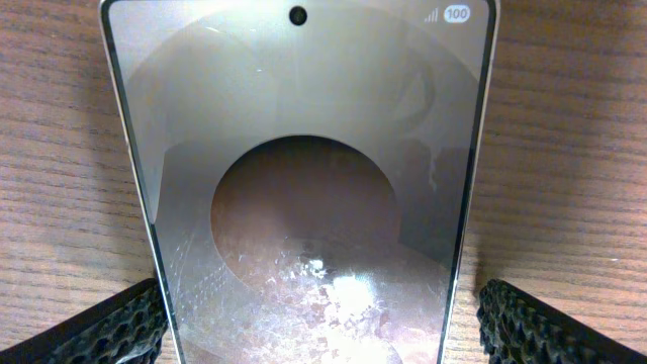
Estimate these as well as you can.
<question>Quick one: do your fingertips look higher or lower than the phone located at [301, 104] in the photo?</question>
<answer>lower</answer>
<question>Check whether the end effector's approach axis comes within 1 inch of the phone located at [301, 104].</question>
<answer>no</answer>
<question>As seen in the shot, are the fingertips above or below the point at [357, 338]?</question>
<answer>above</answer>
